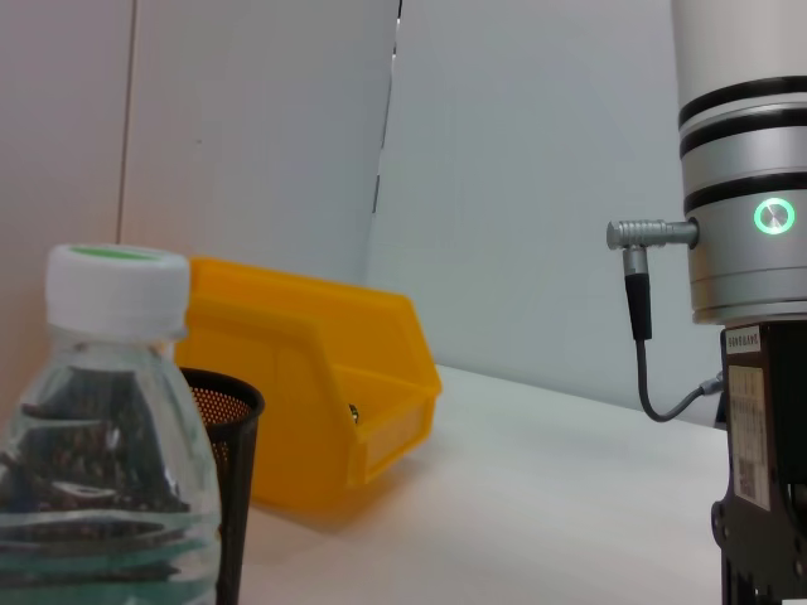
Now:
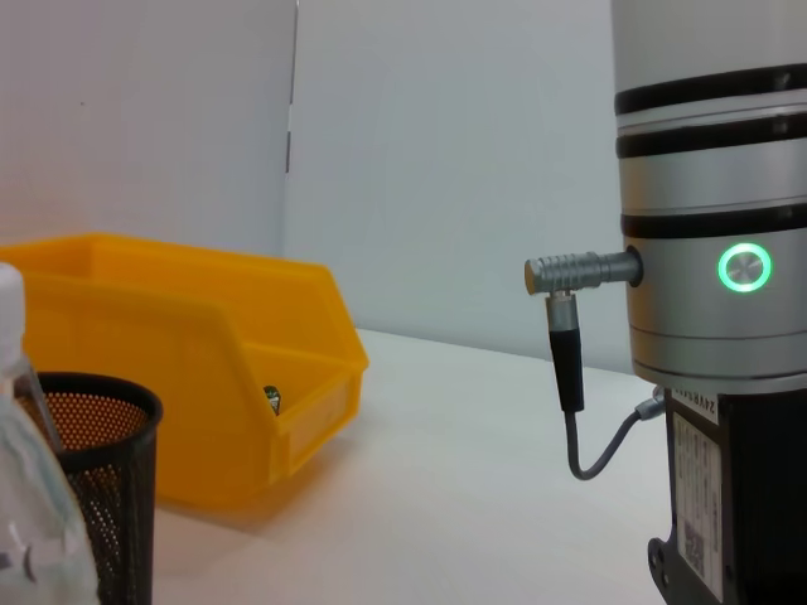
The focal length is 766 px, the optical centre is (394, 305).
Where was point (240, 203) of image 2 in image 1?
[329, 238]
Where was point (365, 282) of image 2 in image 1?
[441, 319]
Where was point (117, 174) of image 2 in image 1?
[225, 206]
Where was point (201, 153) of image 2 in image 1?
[298, 190]
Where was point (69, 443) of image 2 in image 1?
hidden
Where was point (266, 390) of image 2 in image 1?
[347, 407]
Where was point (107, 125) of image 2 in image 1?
[220, 162]
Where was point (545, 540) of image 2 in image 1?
[605, 565]
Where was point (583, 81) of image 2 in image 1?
[663, 134]
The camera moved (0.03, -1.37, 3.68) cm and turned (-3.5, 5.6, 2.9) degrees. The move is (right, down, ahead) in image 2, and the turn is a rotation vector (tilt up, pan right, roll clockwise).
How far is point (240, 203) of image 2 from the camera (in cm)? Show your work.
Match in image 1: (329, 238)
Lens distortion: small
Corrected for the turn = (329, 238) rotated by (3.5, -5.6, -2.9) degrees = (247, 195)
Shift in y = 195 - 203 = -8 px, too small to triangulate
Depth by eye ≈ 75.9 cm
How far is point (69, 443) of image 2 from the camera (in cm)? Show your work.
Match in image 1: hidden, so can't triangulate
Depth by eye ≈ 31.7 cm
